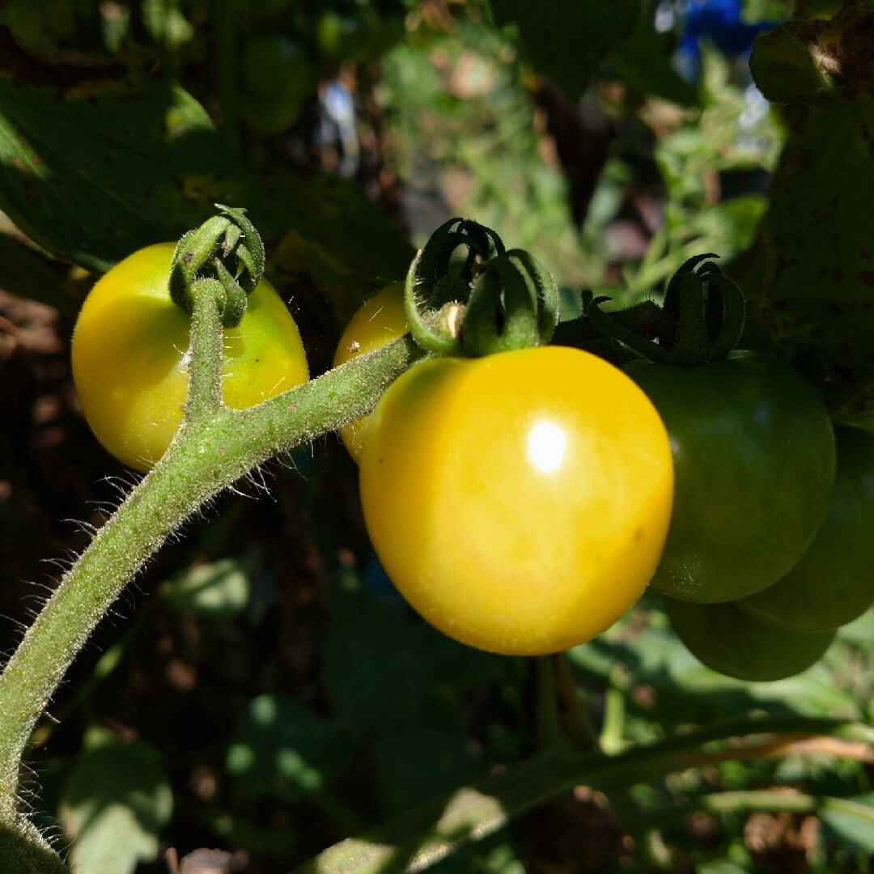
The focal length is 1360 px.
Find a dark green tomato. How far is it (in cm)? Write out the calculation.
Location: (740, 472)
Edge pixels: (734, 600), (743, 351)
Span in pixels = sqrt((743 - 734)^2 + (600 - 351)^2) = 249 px
Actual span ≈ 2.6 cm
Depth = focal length * actual span / span in pixels = 1360 * 2.6 / 249 = 14.2 cm
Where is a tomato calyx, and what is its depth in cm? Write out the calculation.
Location: (679, 317)
Edge pixels: (593, 326), (744, 307)
Span in pixels = sqrt((744 - 593)^2 + (326 - 307)^2) = 152 px
Actual span ≈ 1.6 cm
Depth = focal length * actual span / span in pixels = 1360 * 1.6 / 152 = 14.3 cm
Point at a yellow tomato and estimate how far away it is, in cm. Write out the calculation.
Location: (517, 495)
Edge pixels: (371, 427), (656, 561)
Span in pixels = sqrt((656 - 371)^2 + (561 - 427)^2) = 315 px
Actual span ≈ 2.9 cm
Depth = focal length * actual span / span in pixels = 1360 * 2.9 / 315 = 12.5 cm
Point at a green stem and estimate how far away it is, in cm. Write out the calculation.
Location: (205, 356)
Edge pixels: (201, 421), (210, 281)
Span in pixels = sqrt((210 - 201)^2 + (421 - 281)^2) = 140 px
Actual span ≈ 1.4 cm
Depth = focal length * actual span / span in pixels = 1360 * 1.4 / 140 = 13.6 cm
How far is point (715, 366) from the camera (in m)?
0.145
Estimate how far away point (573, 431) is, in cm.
12.2
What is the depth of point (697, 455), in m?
0.141
